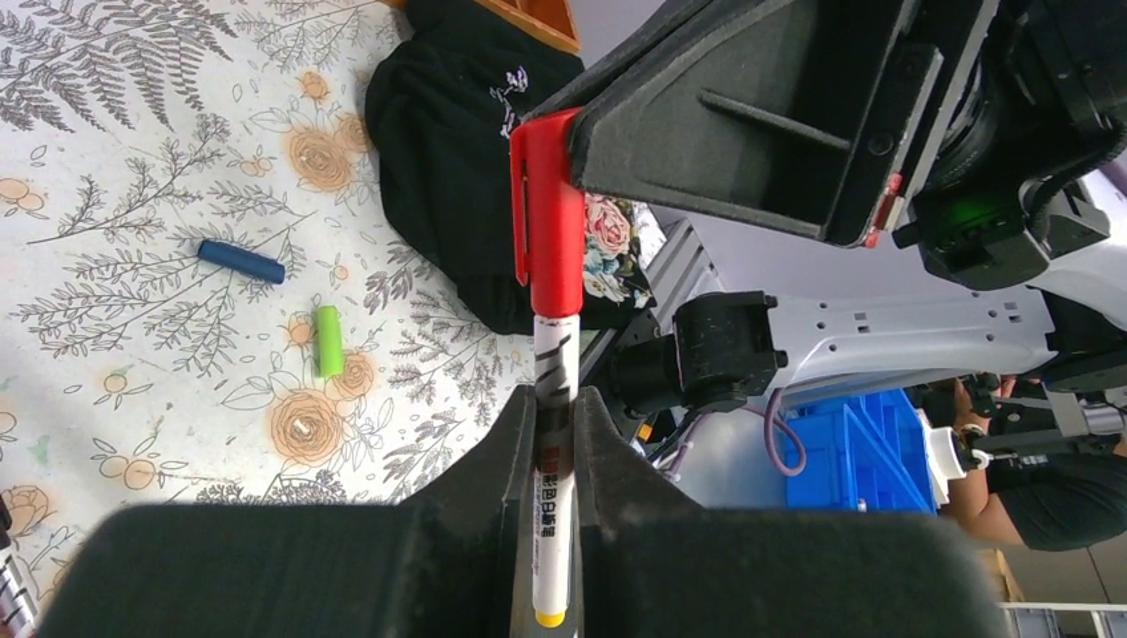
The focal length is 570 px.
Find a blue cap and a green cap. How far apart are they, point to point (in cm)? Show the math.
Blue cap: pixel (241, 262), depth ≈ 30.0 cm
Green cap: pixel (327, 340), depth ≈ 32.4 cm
Difference in the image plane ≈ 5.5 cm
Depth difference = 32.4 - 30.0 = 2.4 cm
Total distance = sqrt(difference in the image plane^2 + depth difference^2) = sqrt(5.5^2 + 2.4^2) = 6.0 cm
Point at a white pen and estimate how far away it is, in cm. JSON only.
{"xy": [554, 379], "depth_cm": 12.7}
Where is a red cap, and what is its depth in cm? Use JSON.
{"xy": [546, 198], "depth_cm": 11.1}
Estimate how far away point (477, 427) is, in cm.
39.7
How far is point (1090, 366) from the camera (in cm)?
38.6
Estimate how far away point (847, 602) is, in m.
0.03
